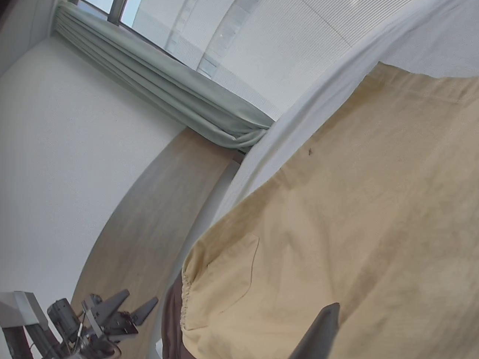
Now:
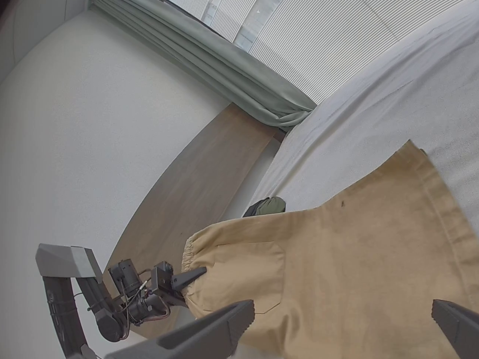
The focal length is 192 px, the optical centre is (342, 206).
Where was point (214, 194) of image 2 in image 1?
[170, 227]
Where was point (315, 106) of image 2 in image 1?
[273, 122]
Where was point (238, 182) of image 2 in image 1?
[196, 211]
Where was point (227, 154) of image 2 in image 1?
[182, 182]
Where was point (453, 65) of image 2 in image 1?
[407, 46]
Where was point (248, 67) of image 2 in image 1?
[200, 87]
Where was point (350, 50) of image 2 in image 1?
[305, 62]
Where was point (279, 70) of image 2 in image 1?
[235, 89]
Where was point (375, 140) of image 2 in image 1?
hidden
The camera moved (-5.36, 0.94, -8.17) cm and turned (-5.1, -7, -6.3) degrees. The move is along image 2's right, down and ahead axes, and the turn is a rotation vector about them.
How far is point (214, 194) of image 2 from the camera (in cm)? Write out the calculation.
Same point in image 1: (170, 227)
Lens distortion: too large to triangulate
Depth by eye ≈ 91.8 cm
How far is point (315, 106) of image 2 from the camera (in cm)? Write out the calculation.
Same point in image 1: (273, 122)
Lens distortion: too large to triangulate
Depth by eye ≈ 123.9 cm
